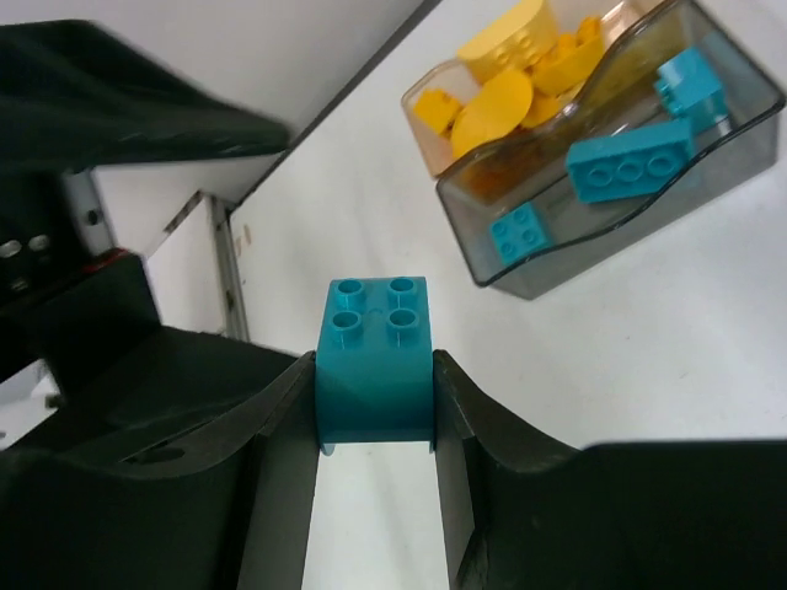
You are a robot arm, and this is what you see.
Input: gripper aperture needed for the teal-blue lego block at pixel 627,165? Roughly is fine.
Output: about 4 cm
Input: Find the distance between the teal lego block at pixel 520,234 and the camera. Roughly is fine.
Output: about 31 cm
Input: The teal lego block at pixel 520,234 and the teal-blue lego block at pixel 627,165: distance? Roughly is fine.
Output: about 7 cm
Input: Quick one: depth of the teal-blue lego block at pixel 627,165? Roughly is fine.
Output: about 27 cm
